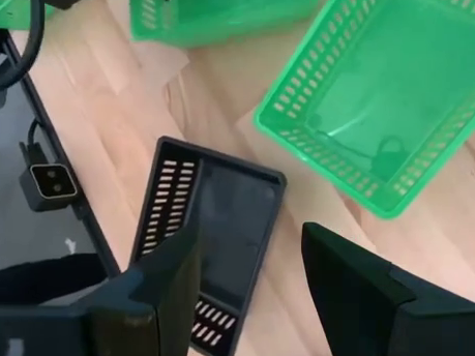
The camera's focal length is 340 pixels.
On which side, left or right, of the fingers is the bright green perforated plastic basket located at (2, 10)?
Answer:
left
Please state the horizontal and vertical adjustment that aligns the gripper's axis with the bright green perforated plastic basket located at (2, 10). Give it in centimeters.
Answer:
left: 26.3 centimeters / up: 10.0 centimeters
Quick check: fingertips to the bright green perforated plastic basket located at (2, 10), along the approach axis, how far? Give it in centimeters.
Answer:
approx. 32.4 centimeters
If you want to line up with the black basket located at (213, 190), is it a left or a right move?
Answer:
left
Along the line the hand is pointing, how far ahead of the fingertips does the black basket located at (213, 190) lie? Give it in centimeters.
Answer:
approx. 19.5 centimeters
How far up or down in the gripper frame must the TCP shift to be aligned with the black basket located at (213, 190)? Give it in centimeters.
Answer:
down: 6.7 centimeters
